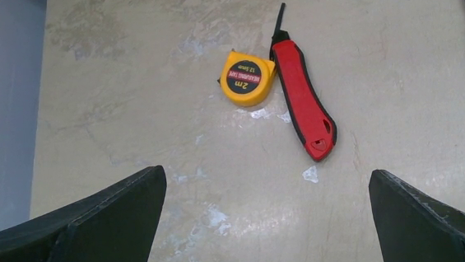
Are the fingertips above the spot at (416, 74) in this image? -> No.
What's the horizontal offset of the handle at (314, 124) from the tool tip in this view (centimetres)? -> My estimate is 3.9 centimetres right.
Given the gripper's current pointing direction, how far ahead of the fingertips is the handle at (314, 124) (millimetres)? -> Approx. 158 millimetres.
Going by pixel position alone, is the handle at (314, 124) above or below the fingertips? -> The handle at (314, 124) appears above the fingertips in the picture.
